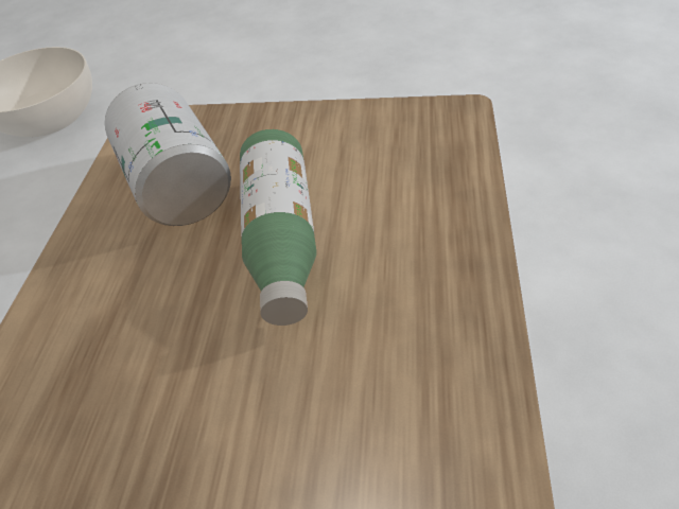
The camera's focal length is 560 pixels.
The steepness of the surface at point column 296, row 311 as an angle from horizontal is 90°.
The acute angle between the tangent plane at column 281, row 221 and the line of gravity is 76°.
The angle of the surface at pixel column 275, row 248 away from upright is 68°.
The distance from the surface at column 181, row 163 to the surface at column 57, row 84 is 300 mm.
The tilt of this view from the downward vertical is 42°.
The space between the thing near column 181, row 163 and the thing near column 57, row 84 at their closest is 88 mm.
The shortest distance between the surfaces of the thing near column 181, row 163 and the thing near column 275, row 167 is 7 mm.
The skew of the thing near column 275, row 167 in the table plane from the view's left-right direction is 82°.
